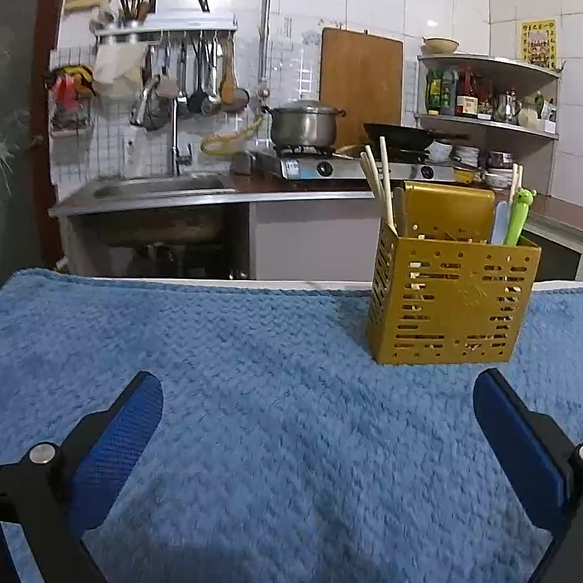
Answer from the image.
Question: Tell me the width of the steel pot in the real world. Roughly is fine.
Answer: The steel pot: about 23 centimeters.

Question: Work out how far the steel pot is from the camera's viewpoint. Roughly is fine.
Answer: It's about 126 centimeters away.

Question: Give me the range from the camera to the blue towel. Roughly is fine.
Answer: That's 20 centimeters.

